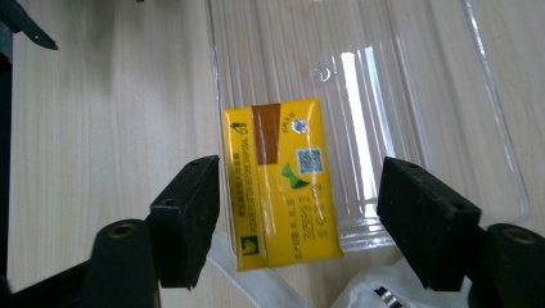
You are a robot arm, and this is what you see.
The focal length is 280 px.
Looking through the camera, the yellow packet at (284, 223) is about 10.3 cm away.
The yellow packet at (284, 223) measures 3.8 cm across.
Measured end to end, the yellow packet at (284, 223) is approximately 6.1 cm.
